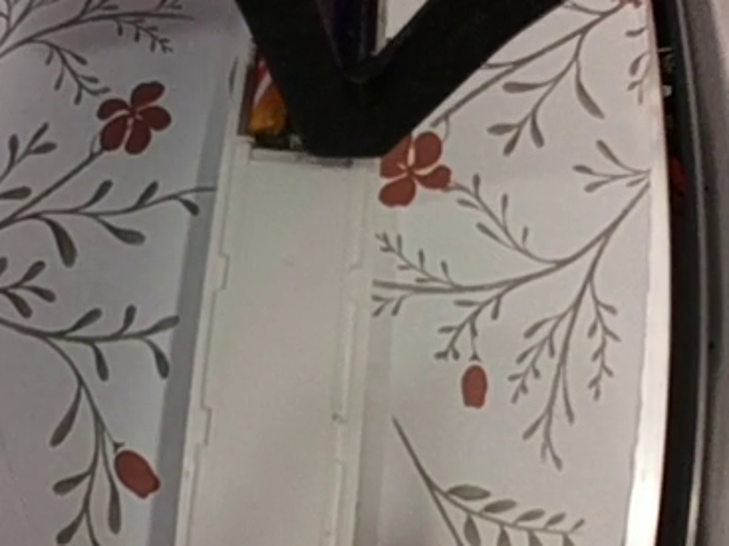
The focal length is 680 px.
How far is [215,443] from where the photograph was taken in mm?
106

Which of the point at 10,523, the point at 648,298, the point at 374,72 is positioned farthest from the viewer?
the point at 648,298

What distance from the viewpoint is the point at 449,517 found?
0.13 meters

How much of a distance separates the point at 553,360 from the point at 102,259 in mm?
97

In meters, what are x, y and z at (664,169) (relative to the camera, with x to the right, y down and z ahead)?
(0.072, -0.024, 0.151)

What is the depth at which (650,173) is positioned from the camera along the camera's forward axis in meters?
0.15

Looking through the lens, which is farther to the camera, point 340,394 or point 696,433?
point 696,433

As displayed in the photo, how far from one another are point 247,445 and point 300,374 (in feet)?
0.05

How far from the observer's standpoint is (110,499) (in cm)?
12.4

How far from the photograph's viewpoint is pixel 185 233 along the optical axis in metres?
0.14

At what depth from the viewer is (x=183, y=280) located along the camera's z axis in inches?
5.36

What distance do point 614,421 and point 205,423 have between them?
0.08 metres

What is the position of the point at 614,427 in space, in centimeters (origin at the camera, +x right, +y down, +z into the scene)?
(5.3, 3.3, 13.4)

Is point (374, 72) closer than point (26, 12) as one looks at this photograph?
Yes

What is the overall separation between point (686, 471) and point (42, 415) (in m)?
0.14

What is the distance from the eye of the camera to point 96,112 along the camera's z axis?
14.5 centimetres

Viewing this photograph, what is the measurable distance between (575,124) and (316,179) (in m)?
0.07

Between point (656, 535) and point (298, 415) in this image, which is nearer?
point (298, 415)

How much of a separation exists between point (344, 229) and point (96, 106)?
7.2cm

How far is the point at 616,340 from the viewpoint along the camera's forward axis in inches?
5.47

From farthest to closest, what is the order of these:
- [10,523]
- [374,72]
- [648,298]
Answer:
[648,298]
[10,523]
[374,72]

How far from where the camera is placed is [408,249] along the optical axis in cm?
14.1

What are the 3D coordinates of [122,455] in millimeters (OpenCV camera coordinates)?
(-48, 37, 126)
